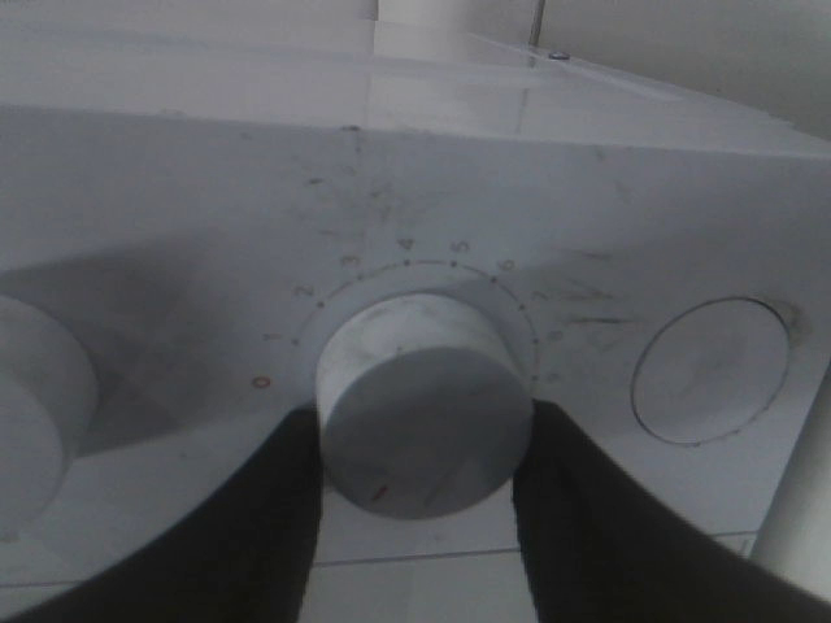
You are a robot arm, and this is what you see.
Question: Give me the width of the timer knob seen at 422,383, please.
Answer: approx. 3.5 centimetres

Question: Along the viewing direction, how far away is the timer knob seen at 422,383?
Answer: approx. 10.1 centimetres

